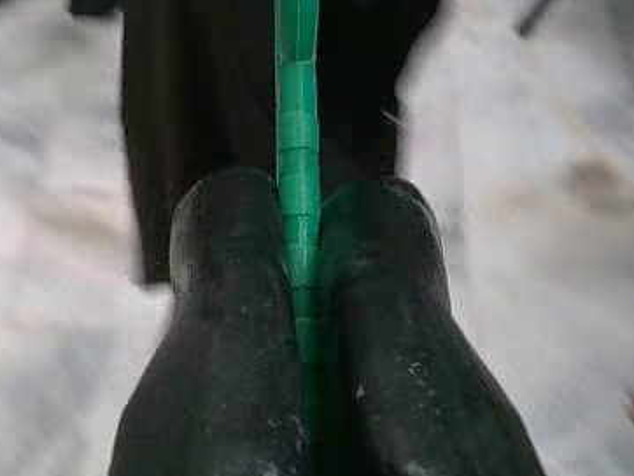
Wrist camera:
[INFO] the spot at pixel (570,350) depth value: 0.908 m
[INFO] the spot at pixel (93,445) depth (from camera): 0.761 m
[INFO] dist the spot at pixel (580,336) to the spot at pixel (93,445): 0.604 m
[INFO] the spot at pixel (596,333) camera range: 0.925 m
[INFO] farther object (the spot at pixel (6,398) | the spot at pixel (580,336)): the spot at pixel (580,336)
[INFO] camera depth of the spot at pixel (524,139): 1.071 m
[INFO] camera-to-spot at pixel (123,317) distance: 0.837 m
